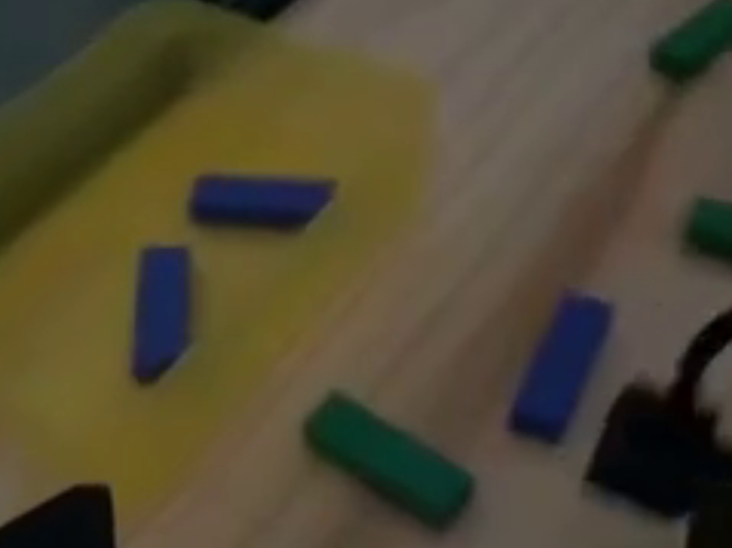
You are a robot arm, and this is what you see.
Would you say the surface at (620, 543) sits under 20 cm away from the camera? Answer yes or no.
Answer: no
What's the camera's distance to the surface at (124, 108)?
Answer: The surface at (124, 108) sits about 57.2 cm away.
What's nearer the camera in this picture, the surface at (264, 509) or the surface at (65, 26)?
Answer: That would be the surface at (264, 509).
